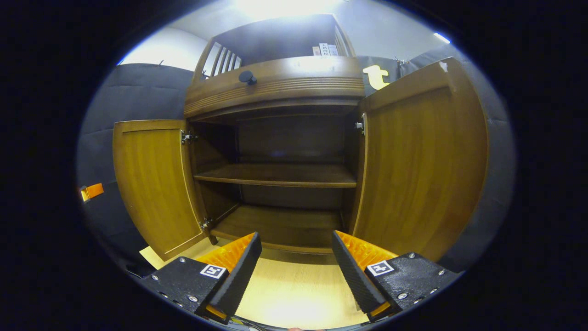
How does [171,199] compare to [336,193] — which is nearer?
[171,199]

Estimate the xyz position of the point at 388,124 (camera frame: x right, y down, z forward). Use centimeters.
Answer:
(14.4, -7.8, 18.3)

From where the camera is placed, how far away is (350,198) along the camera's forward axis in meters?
0.412

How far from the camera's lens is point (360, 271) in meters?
0.065

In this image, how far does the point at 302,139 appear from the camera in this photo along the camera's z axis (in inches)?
24.69

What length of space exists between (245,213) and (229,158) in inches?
12.23

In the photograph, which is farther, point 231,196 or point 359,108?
point 231,196

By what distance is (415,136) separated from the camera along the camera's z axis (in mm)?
127

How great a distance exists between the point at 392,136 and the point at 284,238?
485 millimetres

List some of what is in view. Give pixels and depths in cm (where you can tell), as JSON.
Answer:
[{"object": "pale wooden floor", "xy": [294, 289]}, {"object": "open cabinet", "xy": [275, 87], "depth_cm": 30.6}, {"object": "drawer knob", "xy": [246, 77], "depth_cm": 27.3}]

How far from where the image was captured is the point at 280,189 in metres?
0.716

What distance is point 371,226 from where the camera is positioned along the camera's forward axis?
0.240 metres

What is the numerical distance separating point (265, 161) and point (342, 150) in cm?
35.1

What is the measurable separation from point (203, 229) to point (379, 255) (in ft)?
1.932

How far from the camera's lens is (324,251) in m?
0.401

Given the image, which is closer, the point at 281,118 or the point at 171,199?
the point at 171,199

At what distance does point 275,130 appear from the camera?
2.090ft

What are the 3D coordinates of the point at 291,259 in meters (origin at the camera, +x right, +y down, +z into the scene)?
(-0.013, 0.390, 0.465)
